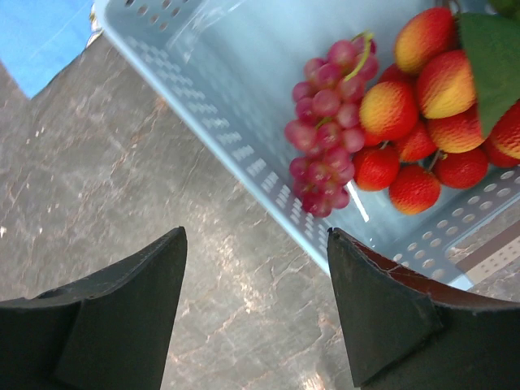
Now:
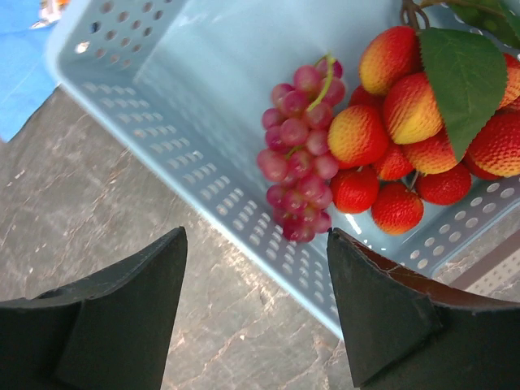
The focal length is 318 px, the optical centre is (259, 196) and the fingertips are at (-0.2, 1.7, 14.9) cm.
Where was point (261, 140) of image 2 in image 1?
[291, 111]
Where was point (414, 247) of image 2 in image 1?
[427, 229]
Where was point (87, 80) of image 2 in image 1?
[129, 34]
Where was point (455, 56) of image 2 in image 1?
[491, 36]
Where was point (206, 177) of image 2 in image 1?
[231, 144]
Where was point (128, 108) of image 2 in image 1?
[164, 68]
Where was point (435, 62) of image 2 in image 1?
[472, 40]
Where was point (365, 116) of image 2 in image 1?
[399, 90]
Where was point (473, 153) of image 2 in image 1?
[495, 136]
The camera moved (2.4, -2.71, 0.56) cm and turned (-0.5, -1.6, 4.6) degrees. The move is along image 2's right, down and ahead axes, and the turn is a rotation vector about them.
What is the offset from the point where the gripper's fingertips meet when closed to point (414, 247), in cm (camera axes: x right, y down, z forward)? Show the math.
Match in image 1: (427, 229)
Lens distortion: small
Without the rotation = (427, 229) rotated by (0.5, 1.6, -4.6) degrees = (440, 213)
Disparity in y = 213 - 247 = -34 px
Pixels from centre = 213 - 196 = 17 px
Depth = (focal length * move down - pixels from centre * move ahead) / disparity = (318 * (-2.71) - 17 * 0.56) / (-34) = (-861.78 - 9.52) / (-34) = -871.3 / (-34) = 25.6 cm
Right of the camera ~ 12.6 cm
Down from the camera ~ 4.2 cm
Offset = (right, down, depth) - fingertips = (12.6, 4.2, 25.6) - (-0.2, 1.7, 14.9) = (12.8, 2.5, 10.7) cm
Would the fingertips close on that exact spot? no
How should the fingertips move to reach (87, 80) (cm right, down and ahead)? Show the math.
Match in image 1: (129, 34)
Lens distortion: small
Without the rotation = (129, 34) rotated by (0.5, 1.6, -4.6) degrees = (126, 43)
Disparity in x = 126 - 87 = 39 px
Pixels from centre = 126 - 259 = -133 px
Depth = (focal length * move right - pixels from centre * move ahead) / disparity = (318 * 2.4 - (-133) * 0.56) / 39 = (763.2 - (-74.48)) / 39 = 837.68 / 39 = 21.5 cm
Right of the camera ~ -11.8 cm
Down from the camera ~ -7.9 cm
Offset = (right, down, depth) - fingertips = (-11.8, -7.9, 21.5) - (-0.2, 1.7, 14.9) = (-11.6, -9.6, 6.6) cm
Would the fingertips close on that exact spot? no
